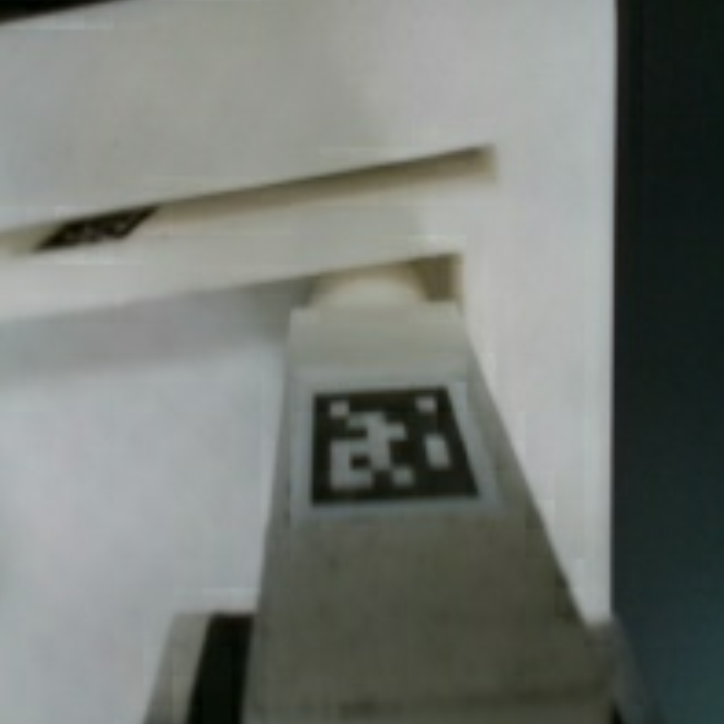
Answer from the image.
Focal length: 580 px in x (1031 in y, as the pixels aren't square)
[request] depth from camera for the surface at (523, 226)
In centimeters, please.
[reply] About 10.2 cm from the camera.
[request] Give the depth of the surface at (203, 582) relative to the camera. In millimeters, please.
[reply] 146 mm or so.
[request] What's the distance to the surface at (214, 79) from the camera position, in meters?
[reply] Estimated at 0.099 m.
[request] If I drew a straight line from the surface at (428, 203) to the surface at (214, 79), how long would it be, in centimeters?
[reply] Roughly 3.9 cm.
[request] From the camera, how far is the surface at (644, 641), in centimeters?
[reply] It's about 15.0 cm away.
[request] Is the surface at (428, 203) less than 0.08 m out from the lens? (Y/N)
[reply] N
